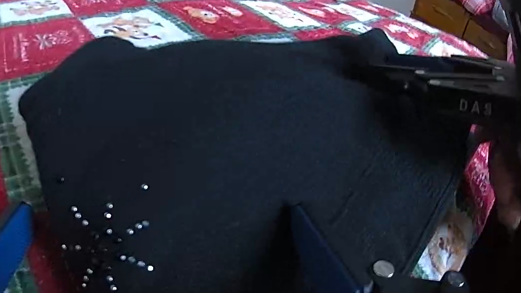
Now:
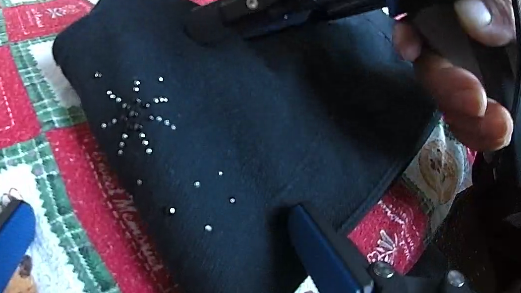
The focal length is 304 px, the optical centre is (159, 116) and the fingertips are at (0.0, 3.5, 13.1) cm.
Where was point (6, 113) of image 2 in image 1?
out of view
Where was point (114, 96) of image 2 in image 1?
[80, 215]
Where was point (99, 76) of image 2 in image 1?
[64, 181]
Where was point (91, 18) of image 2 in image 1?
[62, 84]
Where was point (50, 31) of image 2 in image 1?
[34, 69]
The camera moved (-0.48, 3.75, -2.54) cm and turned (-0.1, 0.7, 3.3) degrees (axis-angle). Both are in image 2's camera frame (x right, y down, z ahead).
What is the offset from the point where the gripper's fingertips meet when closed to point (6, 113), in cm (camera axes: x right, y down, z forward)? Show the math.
In image 1: out of view, so can't triangulate
Depth by eye: about 13.7 cm
Right of the camera: about -7.6 cm
Down from the camera: about -0.2 cm
From the fingertips = (right, down, depth) - fingertips = (-7.6, -0.2, 13.7) - (0.0, 3.5, 13.1) = (-7.6, -3.7, 0.6) cm
Is that point where the fingertips would close? no
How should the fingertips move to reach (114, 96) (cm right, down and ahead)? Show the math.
In image 1: (80, 215)
Lens distortion: small
Corrected for the turn = (80, 215) rotated by (0.1, -0.7, -3.3) degrees = (82, 219)
Parallax in y = 219 - 96 = 123 px
Pixels from centre = 219 - 116 = 103 px
Depth = (focal length * move down - pixels from centre * move ahead) / parallax = (304 * 3.75 - 103 * (-2.54)) / 123 = (1140 - (-261.62)) / 123 = 1401.62 / 123 = 11.4 cm
Right of the camera = (x - centre x) * depth / focal length = (114 - 159) * 11.4 / 304 = -1.7 cm
Down from the camera = (y - centre y) * depth / focal length = (96 - 116) * 11.4 / 304 = -0.8 cm
From the fingertips = (right, down, depth) - fingertips = (-1.7, -0.8, 11.4) - (0.0, 3.5, 13.1) = (-1.7, -4.3, -1.7) cm
Is that point where the fingertips would close? no
